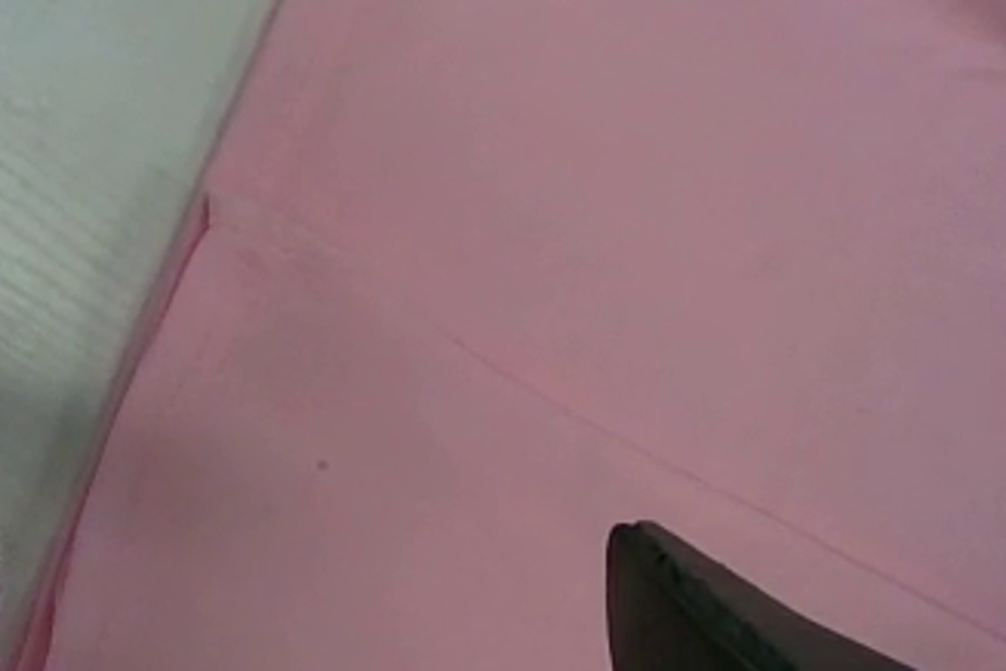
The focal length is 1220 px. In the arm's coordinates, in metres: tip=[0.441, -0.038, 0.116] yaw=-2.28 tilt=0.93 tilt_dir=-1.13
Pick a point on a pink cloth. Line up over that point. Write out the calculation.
Pink cloth: pixel (709, 164)
Going straight down, the gripper lands at: (84, 459)
Error right in the picture ≈ 0.155 m
Error up in the picture ≈ 0.067 m
Picture right, in the arm's axes = (cos(yaw), sin(yaw)) = (cos(-2.28), sin(-2.28)) = (-0.651, -0.759)
Picture up, in the arm's axes = (-sin(yaw), cos(yaw)) = (0.759, -0.651)
Move = error right × picture right + error up × picture up = 0.155 × (-0.651, -0.759) + 0.067 × (0.759, -0.651) = (-0.050, -0.161) m
Target = tip + move = (0.441, -0.038) + (-0.050, -0.161) = (0.391, -0.199) m
Length of the move = √((-0.050)² + (-0.161)²) = 0.169 m
Lined up before the move (within 0.02 m)? 0.169 ≥ 0.02, so no
